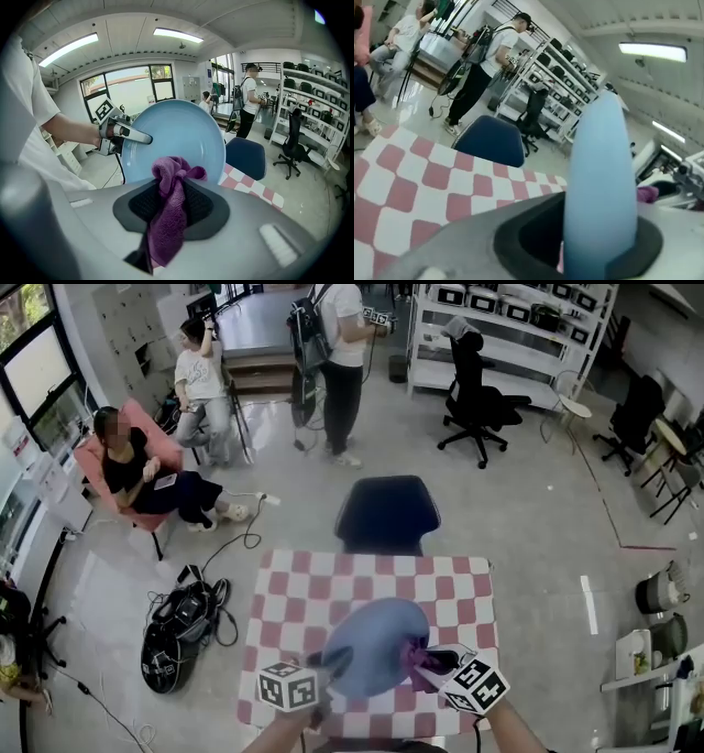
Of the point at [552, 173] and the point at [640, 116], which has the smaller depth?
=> The point at [552, 173]
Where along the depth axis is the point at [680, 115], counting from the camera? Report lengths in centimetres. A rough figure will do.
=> 175 cm
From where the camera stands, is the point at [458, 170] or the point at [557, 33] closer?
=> The point at [458, 170]
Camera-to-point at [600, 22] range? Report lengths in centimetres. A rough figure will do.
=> 177 cm
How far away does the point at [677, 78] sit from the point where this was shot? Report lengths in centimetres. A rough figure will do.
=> 121 cm
